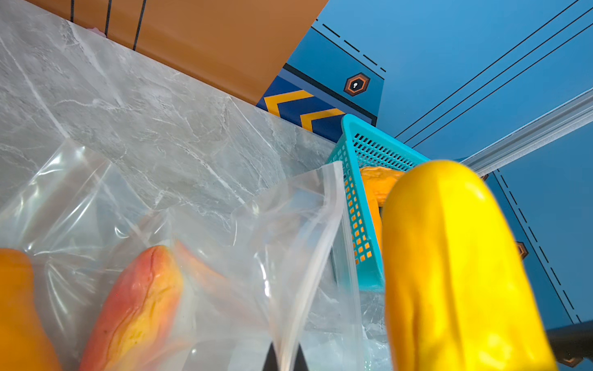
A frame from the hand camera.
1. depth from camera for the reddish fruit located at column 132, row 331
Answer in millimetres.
roughly 179 millimeters
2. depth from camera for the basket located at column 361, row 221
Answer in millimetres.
roughly 347 millimeters
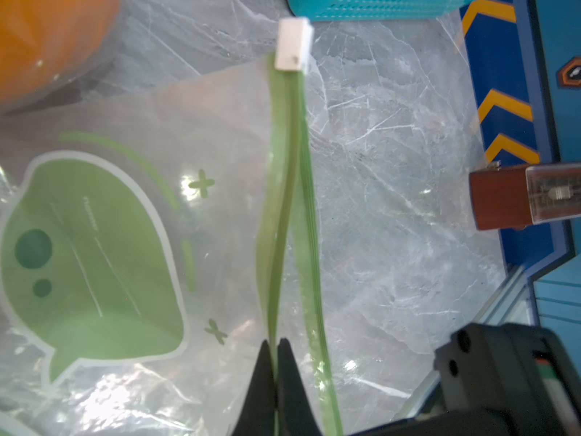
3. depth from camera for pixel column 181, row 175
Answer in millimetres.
roughly 168 millimeters
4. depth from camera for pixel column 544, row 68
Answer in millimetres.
roughly 440 millimeters
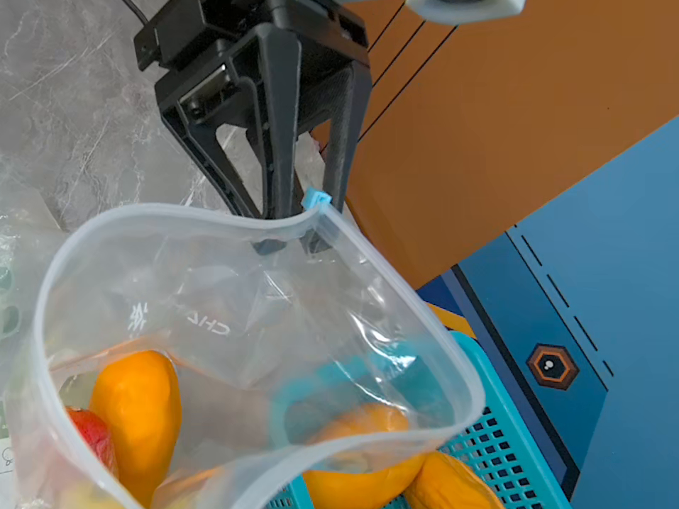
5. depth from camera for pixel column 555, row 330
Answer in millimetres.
roughly 564 millimeters
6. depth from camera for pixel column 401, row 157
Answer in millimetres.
roughly 663 millimeters
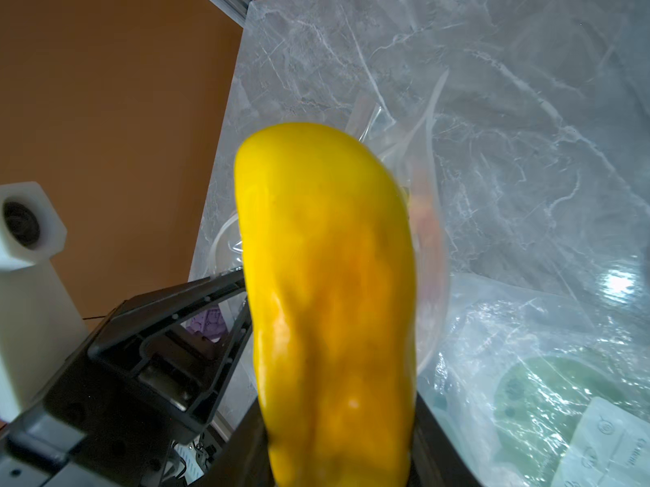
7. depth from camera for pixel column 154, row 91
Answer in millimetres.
roughly 502 millimeters
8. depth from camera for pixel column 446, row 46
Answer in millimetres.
roughly 297 millimeters
